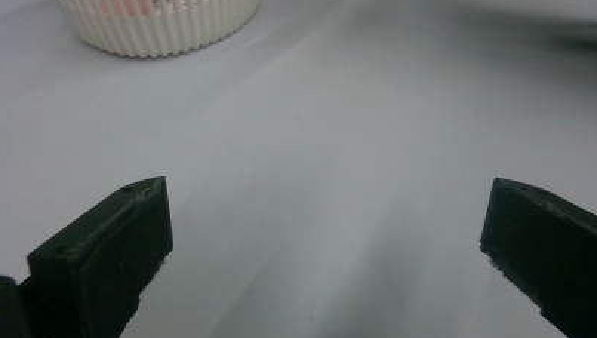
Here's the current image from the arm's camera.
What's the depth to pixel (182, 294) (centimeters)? 13.0 centimeters.
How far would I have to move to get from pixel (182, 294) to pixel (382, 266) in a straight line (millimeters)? 85 millimeters.
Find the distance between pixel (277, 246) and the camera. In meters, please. 0.145 meters.
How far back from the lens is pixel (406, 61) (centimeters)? 24.5 centimeters.
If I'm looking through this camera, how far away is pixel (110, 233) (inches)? 2.5 inches.
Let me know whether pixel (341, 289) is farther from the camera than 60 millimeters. Yes.
